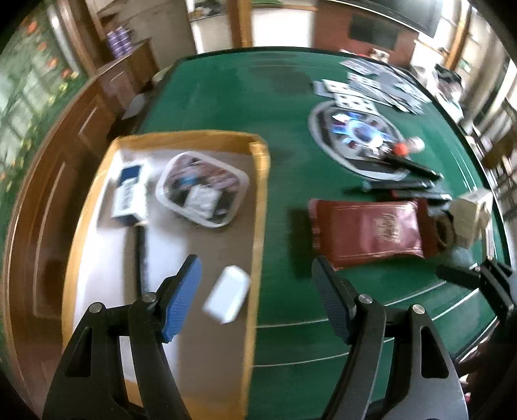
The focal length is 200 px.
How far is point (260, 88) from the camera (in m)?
0.352
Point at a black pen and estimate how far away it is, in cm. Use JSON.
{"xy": [141, 252], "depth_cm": 19.3}
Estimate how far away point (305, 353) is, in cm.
16.4
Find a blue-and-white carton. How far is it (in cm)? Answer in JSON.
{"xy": [129, 194], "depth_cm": 19.7}
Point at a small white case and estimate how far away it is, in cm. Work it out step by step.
Pixel: (228, 297)
Edge pixels: (213, 286), (244, 303)
Size in pixels = √((244 − 213)² + (303 − 286)²) = 35 px
Physical size ≈ 2.9 cm
Distance = focal length × physical size ÷ size in pixels = 200 × 2.9 ÷ 35 = 16.6 cm
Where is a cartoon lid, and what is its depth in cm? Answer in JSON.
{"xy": [204, 191], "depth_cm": 20.6}
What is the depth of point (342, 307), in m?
0.071
